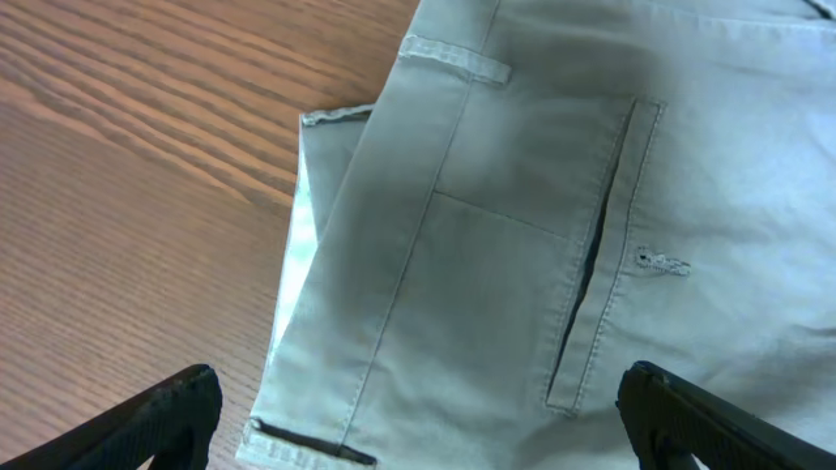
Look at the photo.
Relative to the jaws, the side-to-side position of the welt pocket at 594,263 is 7.1 cm right.
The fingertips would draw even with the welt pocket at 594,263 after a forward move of 7.8 cm.
